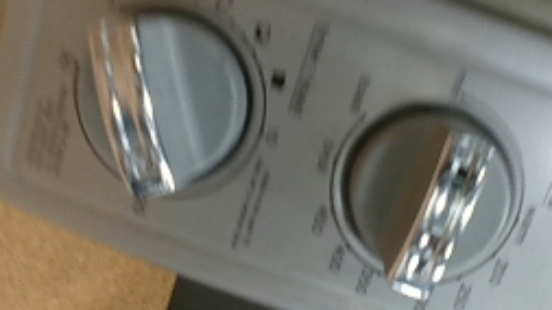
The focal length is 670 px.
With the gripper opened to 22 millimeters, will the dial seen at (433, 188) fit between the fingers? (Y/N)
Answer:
N
